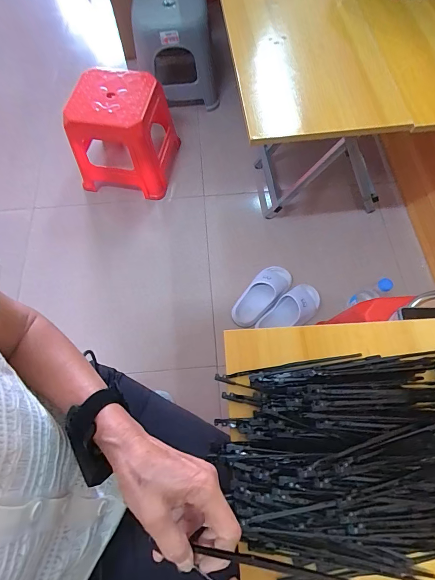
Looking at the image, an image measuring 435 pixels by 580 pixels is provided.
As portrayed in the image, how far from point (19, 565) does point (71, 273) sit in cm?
89.4

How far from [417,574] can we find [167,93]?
1355 millimetres

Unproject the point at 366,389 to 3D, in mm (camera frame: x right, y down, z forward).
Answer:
(177, 118, 388)

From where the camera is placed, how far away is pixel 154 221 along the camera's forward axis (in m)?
1.11

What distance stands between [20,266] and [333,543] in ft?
3.50

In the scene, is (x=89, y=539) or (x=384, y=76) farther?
(x=384, y=76)

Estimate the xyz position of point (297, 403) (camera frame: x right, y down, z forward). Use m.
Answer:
(0.091, 0.128, 0.369)

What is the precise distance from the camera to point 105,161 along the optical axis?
96.5cm

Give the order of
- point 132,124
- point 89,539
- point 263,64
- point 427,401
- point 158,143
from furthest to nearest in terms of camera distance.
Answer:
point 158,143 > point 132,124 > point 263,64 > point 427,401 > point 89,539

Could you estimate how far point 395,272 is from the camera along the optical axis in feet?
3.46

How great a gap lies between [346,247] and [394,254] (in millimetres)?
151

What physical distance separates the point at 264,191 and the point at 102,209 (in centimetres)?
56.4

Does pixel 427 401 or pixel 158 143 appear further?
pixel 158 143

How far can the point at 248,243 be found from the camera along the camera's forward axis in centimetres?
112.1

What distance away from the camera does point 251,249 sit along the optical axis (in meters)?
1.12

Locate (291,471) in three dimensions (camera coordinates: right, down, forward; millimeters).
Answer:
(76, 186, 334)

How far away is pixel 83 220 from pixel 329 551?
41.55 inches

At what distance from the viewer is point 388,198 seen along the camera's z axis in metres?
1.36

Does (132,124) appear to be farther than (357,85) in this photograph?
No

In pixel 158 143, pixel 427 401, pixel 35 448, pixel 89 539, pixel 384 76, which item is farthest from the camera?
pixel 158 143

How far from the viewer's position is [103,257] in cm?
107.7

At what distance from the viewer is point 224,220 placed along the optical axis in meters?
1.12

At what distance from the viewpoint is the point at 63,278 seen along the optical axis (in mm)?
1040
